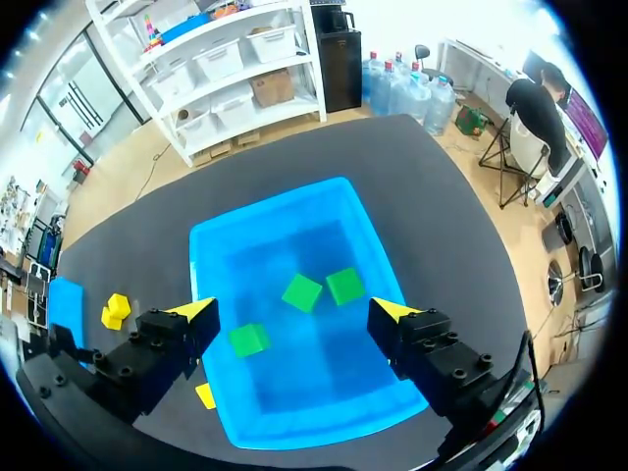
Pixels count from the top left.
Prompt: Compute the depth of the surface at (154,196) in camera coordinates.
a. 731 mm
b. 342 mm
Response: b.

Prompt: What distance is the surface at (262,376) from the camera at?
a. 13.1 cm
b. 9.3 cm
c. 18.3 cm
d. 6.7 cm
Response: c.

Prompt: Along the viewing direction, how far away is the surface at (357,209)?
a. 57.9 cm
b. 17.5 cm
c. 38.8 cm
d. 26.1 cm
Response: b.

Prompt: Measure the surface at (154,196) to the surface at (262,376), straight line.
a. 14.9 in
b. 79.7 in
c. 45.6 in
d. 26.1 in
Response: a.

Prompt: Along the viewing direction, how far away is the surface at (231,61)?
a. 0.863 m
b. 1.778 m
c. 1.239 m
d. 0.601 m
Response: a.

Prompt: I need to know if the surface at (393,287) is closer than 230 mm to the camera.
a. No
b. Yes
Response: b.

